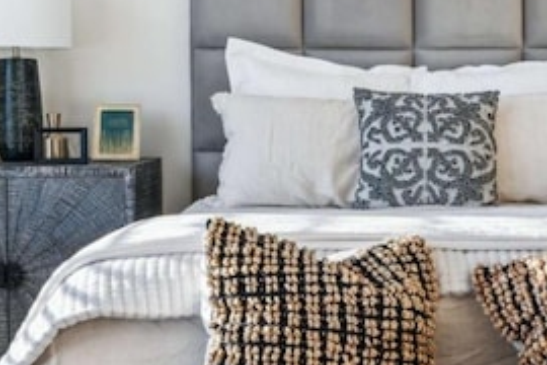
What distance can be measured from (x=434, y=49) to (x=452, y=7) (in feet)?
0.56

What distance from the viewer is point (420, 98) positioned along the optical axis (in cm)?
310

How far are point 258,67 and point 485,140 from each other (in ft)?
2.98

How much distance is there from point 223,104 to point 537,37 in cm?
117

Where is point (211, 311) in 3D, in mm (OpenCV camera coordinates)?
(-114, 243, 1961)

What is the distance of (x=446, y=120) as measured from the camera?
3.01 metres

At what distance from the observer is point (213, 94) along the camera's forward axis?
3731mm

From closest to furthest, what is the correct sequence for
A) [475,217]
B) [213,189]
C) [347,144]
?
[475,217]
[347,144]
[213,189]

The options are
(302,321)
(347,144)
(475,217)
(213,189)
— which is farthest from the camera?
(213,189)

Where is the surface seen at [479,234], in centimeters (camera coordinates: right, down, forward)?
(46, 12, 221)

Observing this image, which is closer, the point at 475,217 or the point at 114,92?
the point at 475,217

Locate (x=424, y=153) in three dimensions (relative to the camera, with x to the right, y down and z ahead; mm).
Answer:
(447, -87, 2971)

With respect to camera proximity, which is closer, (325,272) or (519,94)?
(325,272)

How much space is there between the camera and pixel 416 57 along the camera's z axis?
145 inches

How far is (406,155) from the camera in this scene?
2.99 metres

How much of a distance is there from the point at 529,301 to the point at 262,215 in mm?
872

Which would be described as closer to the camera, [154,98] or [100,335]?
[100,335]

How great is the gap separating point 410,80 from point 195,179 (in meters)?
0.89

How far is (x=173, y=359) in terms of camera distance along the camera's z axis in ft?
6.89

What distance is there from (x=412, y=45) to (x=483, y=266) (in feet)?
5.66

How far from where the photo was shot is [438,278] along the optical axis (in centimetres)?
209

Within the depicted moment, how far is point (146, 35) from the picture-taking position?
386cm

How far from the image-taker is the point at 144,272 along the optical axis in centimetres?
214
